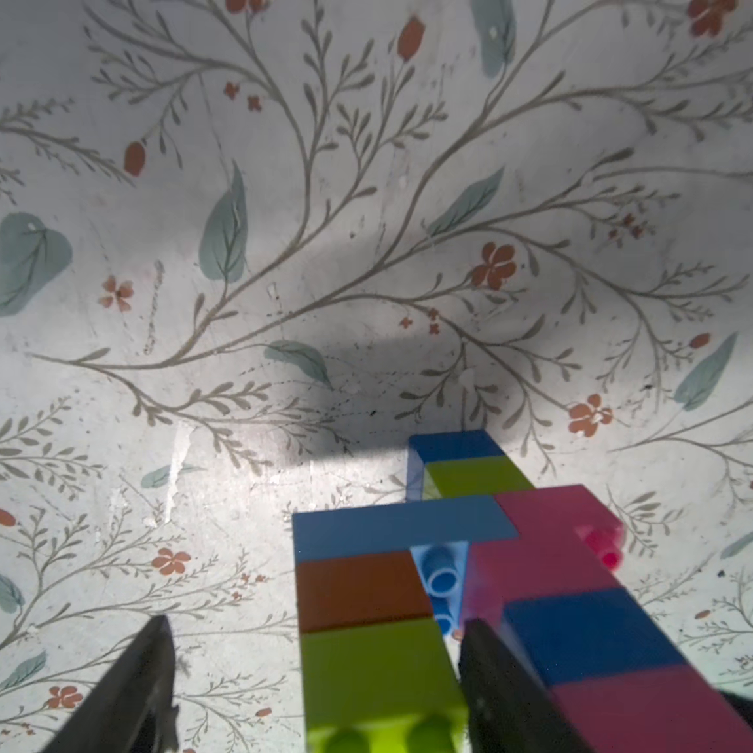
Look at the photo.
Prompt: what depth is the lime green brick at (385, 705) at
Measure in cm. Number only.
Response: 8.4

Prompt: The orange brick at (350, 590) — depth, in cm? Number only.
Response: 10.6

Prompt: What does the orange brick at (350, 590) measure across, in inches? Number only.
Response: 0.6

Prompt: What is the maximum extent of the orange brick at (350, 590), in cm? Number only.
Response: 3.0

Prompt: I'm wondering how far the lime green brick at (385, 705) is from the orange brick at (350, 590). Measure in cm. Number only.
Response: 2.6

